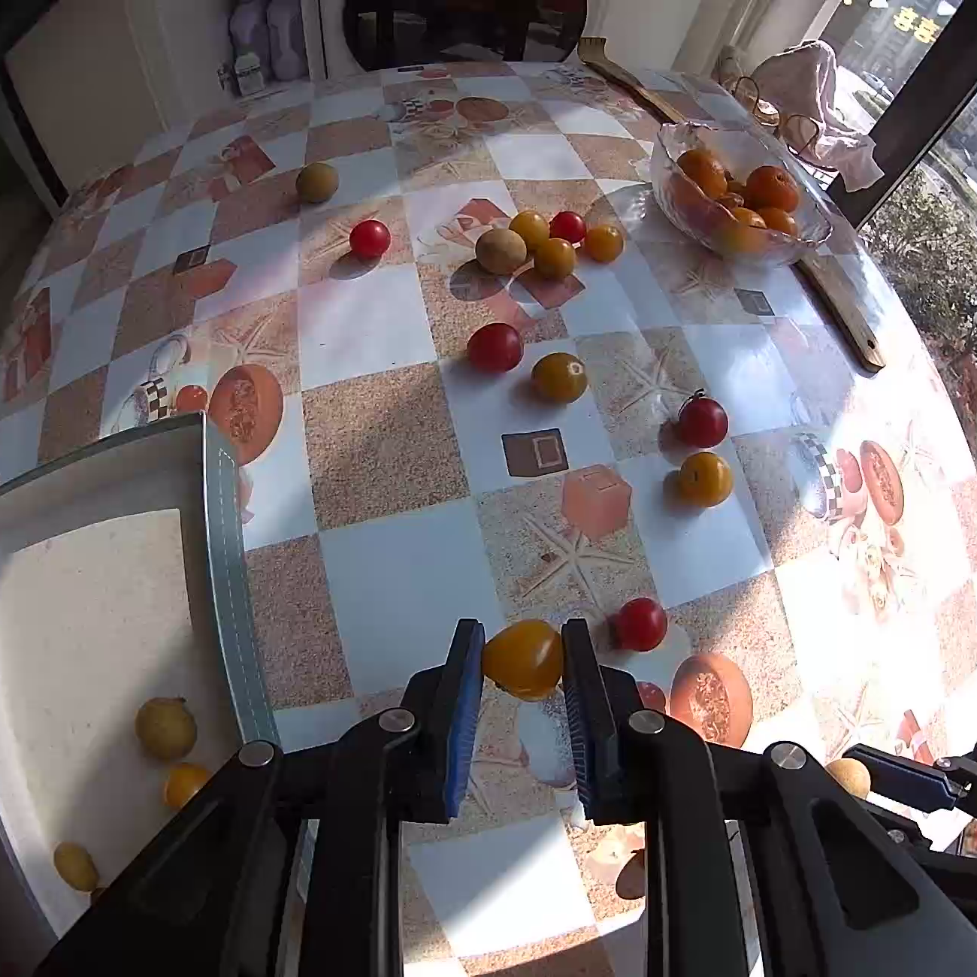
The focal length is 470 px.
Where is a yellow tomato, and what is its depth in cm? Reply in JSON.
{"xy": [524, 656], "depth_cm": 11.4}
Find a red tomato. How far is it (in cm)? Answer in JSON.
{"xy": [495, 347], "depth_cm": 18.7}
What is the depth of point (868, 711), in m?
0.18
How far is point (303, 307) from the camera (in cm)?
19.9
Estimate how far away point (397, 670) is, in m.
0.17
